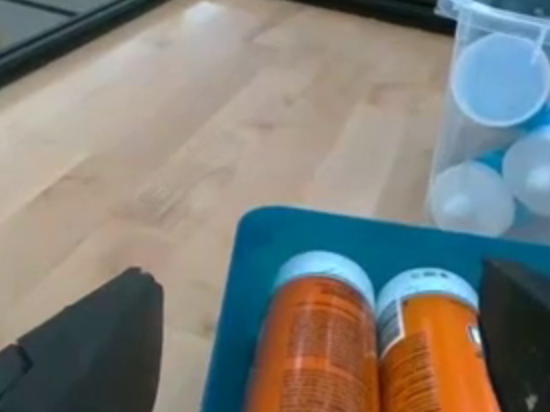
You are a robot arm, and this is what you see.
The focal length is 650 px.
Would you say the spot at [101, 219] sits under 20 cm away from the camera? No.
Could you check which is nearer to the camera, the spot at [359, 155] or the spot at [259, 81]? spot at [359, 155]
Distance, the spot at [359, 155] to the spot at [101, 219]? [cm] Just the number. 20.6
